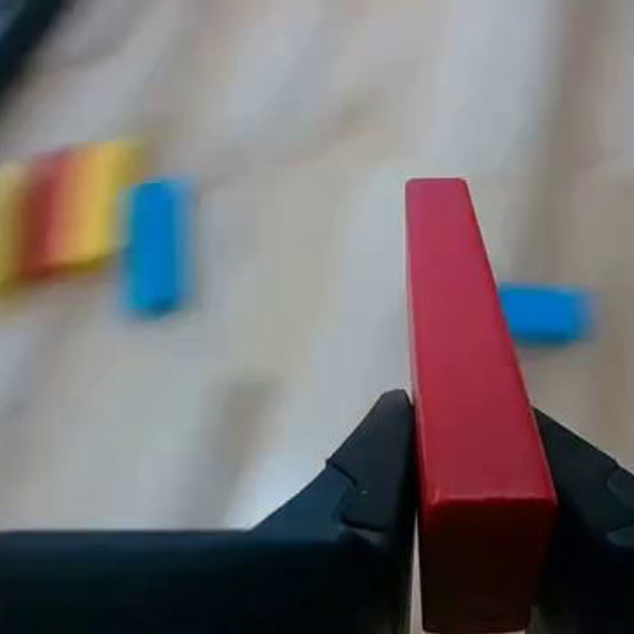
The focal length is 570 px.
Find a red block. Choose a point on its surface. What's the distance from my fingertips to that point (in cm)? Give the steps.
Where the fingertips would meet: pixel (456, 422), depth ≈ 11.0 cm
Red block: pixel (464, 398), depth ≈ 7.4 cm
Forward = object depth - fingertip depth = 7.4 - 11.0 = -3.6 cm
Right of the fingertips ≈ -0.2 cm
Down from the fingertips ≈ -0.9 cm
Total distance = sqrt(forward^2 + right^2 + down^2) = sqrt((-3.6)^2 + (-0.2)^2 + (-0.9)^2) = 3.7 cm
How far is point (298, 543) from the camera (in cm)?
3.5
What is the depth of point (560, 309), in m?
0.29
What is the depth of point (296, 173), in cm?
33.3
